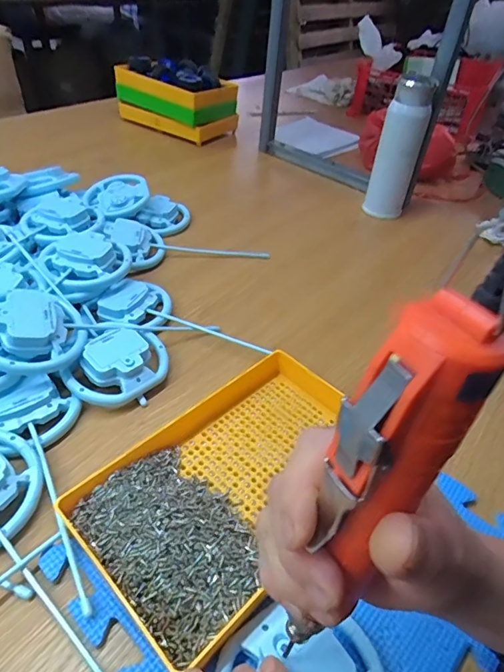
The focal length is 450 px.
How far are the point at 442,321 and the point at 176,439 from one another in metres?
0.306

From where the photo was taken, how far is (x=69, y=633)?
11.76 inches

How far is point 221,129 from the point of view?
3.420 ft

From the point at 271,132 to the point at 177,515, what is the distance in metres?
0.867

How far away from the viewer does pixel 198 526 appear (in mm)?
322

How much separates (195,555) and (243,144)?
0.988 meters

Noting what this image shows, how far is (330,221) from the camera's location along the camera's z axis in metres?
0.811

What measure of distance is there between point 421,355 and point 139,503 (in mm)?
272

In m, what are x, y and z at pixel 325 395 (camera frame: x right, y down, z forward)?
(0.071, 0.058, 0.442)

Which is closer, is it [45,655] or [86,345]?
[45,655]

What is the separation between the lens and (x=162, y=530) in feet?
1.038

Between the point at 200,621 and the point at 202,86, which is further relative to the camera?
the point at 202,86

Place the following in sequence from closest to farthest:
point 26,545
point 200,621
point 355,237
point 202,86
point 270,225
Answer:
1. point 200,621
2. point 26,545
3. point 355,237
4. point 270,225
5. point 202,86

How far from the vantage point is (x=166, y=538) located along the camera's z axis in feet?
1.023

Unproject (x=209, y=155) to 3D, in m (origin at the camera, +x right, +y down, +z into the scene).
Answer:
(-0.098, -0.411, 1.033)

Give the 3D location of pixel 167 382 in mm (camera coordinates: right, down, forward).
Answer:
(-89, 49, 476)

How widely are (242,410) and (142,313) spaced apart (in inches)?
7.14

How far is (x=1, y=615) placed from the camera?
12.10 inches

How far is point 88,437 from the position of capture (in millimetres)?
418

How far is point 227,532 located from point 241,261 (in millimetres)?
430

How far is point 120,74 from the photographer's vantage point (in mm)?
1030

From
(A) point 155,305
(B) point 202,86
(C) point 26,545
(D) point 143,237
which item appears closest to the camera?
(C) point 26,545

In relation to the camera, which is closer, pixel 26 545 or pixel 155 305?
pixel 26 545
